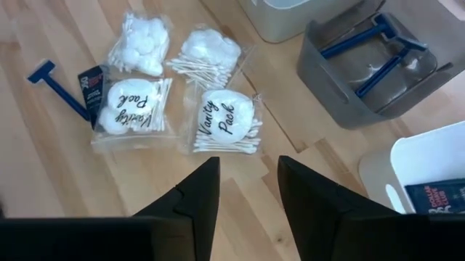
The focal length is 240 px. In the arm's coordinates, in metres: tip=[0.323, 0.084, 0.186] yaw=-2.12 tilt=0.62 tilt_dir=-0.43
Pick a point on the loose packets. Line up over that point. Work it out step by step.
Loose packets: at (221, 119)
Spot straight below the gripper: (254, 184)
Gap right in the picture ≈ -0.038 m
Gap up in the picture ≈ 0.076 m
Picture right, in the arm's axes = (cos(yaw), sin(yaw)) = (cos(-2.12), sin(-2.12)) = (-0.522, -0.853)
Picture up, in the arm's axes = (-sin(yaw), cos(yaw)) = (0.853, -0.522)
Move = gap right × picture right + gap up × picture up = -0.038 × (-0.522, -0.853) + 0.076 × (0.853, -0.522) = (0.085, -0.007) m
Target = tip + move = (0.323, 0.084) + (0.085, -0.007) = (0.408, 0.077) m
Distance to move = √(0.085² + (-0.007)²) = 0.085 m
Already lined up (within 0.02 m)? 0.085 ≥ 0.02, so no
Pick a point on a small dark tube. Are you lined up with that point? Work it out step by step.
Small dark tube: at (91, 83)
Spot straight below the gripper: (254, 184)
Gap right in the picture ≈ -0.224 m
Gap up in the picture ≈ 0.136 m
Picture right, in the arm's axes = (cos(yaw), sin(yaw)) = (cos(-2.12), sin(-2.12)) = (-0.522, -0.853)
Picture up, in the arm's axes = (-sin(yaw), cos(yaw)) = (0.853, -0.522)
Move = gap right × picture right + gap up × picture up = -0.224 × (-0.522, -0.853) + 0.136 × (0.853, -0.522) = (0.233, 0.120) m
Target = tip + move = (0.323, 0.084) + (0.233, 0.120) = (0.556, 0.204) m
Distance to move = √(0.233² + 0.120²) = 0.262 m
Lined up (within 0.02 m)? 0.262 ≥ 0.02, so no
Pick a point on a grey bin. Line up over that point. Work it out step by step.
Grey bin: at (374, 69)
Spot straight below the gripper: (254, 184)
Gap right in the picture ≈ 0.173 m
Gap up in the picture ≈ 0.156 m
Picture right, in the arm's axes = (cos(yaw), sin(yaw)) = (cos(-2.12), sin(-2.12)) = (-0.522, -0.853)
Picture up, in the arm's axes = (-sin(yaw), cos(yaw)) = (0.853, -0.522)
Move = gap right × picture right + gap up × picture up = 0.173 × (-0.522, -0.853) + 0.156 × (0.853, -0.522) = (0.043, -0.229) m
Target = tip + move = (0.323, 0.084) + (0.043, -0.229) = (0.366, -0.145) m
Distance to move = √(0.043² + (-0.229)²) = 0.233 m
Already lined up (within 0.02 m)? 0.233 ≥ 0.02, so no
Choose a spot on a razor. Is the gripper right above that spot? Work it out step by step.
Razor: at (54, 85)
Spot straight below the gripper: (254, 184)
Gap right in the picture ≈ -0.274 m
Gap up in the picture ≈ 0.132 m
Picture right, in the arm's axes = (cos(yaw), sin(yaw)) = (cos(-2.12), sin(-2.12)) = (-0.522, -0.853)
Picture up, in the arm's axes = (-sin(yaw), cos(yaw)) = (0.853, -0.522)
Move = gap right × picture right + gap up × picture up = -0.274 × (-0.522, -0.853) + 0.132 × (0.853, -0.522) = (0.256, 0.165) m
Target = tip + move = (0.323, 0.084) + (0.256, 0.165) = (0.579, 0.249) m
Distance to move = √(0.256² + 0.165²) = 0.305 m
Lined up (within 0.02 m)? 0.305 ≥ 0.02, so no
